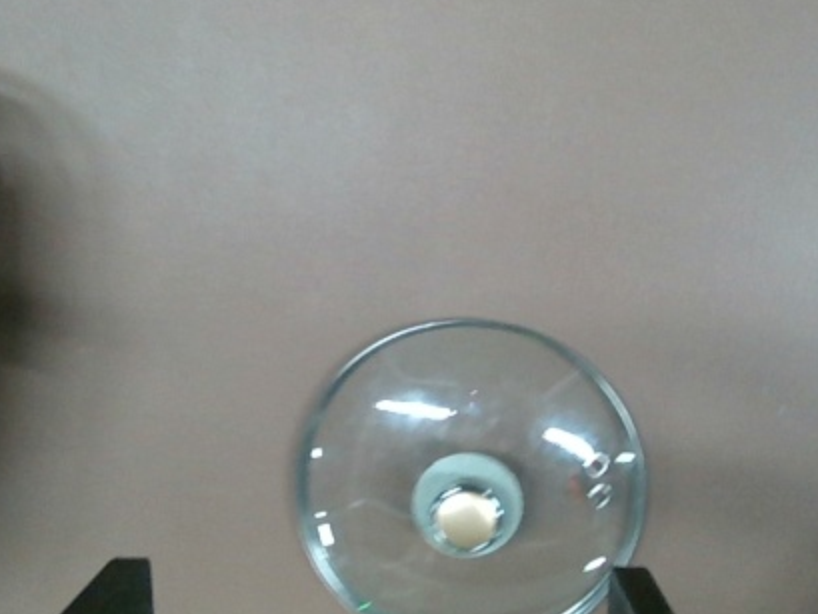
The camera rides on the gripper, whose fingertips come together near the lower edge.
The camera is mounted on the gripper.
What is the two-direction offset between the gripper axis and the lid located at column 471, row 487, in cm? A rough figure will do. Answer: right by 4 cm / down by 7 cm
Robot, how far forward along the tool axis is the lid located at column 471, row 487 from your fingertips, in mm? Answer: 318 mm
